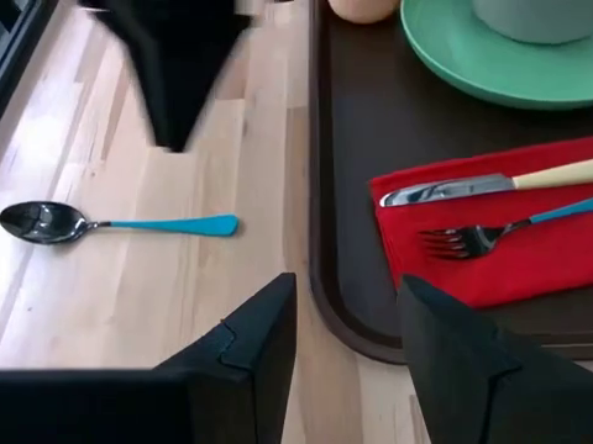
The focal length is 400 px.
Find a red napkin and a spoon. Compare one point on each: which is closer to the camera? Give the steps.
Red napkin: at (581, 250), depth ≈ 28.8 cm
Spoon: at (46, 222), depth ≈ 33.5 cm
Compare the depths: 28.8 < 33.5
Closer: red napkin
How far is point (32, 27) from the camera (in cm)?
49.5
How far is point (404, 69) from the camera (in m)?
0.404
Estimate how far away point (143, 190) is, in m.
0.363
